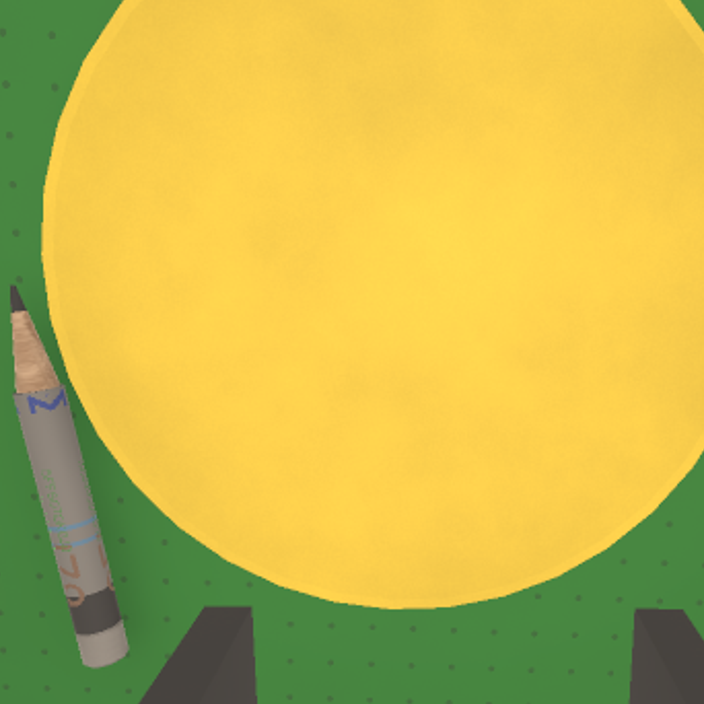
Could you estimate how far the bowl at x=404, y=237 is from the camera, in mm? In camera coordinates, the bowl at x=404, y=237 has a depth of 239 mm.
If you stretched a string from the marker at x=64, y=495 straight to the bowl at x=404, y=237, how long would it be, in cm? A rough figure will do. Measured in 3D, the distance from the marker at x=64, y=495 to the bowl at x=404, y=237 is 13 cm.
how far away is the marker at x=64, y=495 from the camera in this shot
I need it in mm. The camera is separated from the marker at x=64, y=495 by 250 mm.
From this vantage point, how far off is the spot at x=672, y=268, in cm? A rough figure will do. From where the picture was taken, the spot at x=672, y=268 is about 22 cm away.
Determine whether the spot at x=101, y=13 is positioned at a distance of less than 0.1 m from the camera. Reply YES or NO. NO
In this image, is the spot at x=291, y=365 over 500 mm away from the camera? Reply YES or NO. NO
